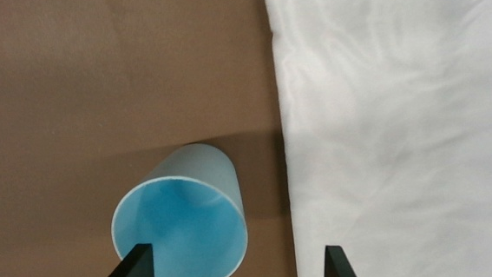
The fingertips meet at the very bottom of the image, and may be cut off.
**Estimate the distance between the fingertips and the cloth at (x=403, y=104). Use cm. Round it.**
17 cm

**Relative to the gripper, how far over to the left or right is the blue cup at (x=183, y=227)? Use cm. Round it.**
5 cm left

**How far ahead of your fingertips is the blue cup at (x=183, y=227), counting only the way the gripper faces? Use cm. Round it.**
9 cm

